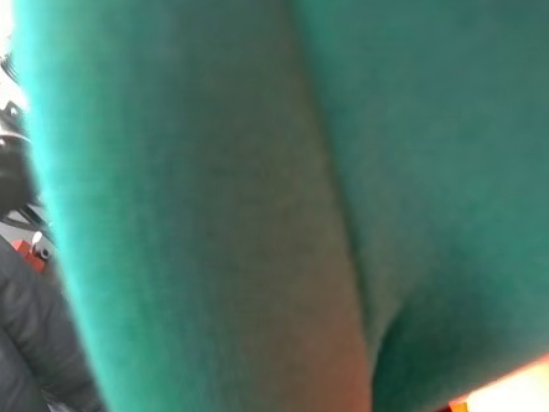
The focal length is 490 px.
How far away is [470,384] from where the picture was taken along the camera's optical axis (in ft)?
0.213

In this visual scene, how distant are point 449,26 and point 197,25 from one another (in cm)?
2.7

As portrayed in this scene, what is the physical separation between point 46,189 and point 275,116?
0.025 m

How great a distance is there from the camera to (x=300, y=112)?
5.3 centimetres

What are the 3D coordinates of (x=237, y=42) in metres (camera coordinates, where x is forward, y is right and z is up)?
(0.050, -0.004, 0.016)

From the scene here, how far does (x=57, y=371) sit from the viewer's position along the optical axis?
74.0 cm

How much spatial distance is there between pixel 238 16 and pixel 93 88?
0.63 inches

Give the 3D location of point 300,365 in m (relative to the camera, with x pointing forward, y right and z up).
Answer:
(0.053, 0.003, -0.017)

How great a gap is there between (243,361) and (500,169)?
0.036m

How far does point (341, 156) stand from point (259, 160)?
10 millimetres

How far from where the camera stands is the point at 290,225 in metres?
0.052

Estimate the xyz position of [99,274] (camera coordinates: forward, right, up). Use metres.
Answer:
(0.049, -0.018, -0.007)

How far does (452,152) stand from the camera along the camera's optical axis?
0.057 meters

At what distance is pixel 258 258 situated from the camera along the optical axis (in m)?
0.051

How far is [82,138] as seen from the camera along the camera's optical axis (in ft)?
0.157

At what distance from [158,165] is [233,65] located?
0.012 m

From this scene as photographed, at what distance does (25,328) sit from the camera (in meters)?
0.694

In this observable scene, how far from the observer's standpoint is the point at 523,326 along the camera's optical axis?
0.062 metres
